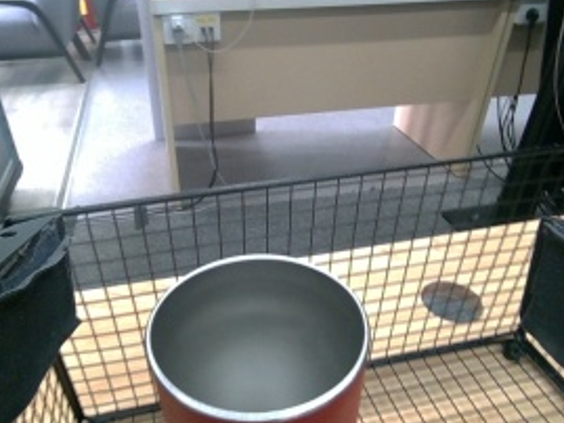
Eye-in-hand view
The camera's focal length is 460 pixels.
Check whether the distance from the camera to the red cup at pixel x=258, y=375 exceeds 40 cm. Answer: No
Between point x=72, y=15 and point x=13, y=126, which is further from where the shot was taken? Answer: Point x=72, y=15
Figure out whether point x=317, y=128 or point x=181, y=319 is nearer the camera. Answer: Point x=181, y=319
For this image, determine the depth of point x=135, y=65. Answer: 316 cm
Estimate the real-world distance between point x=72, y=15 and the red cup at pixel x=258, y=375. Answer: 339 cm
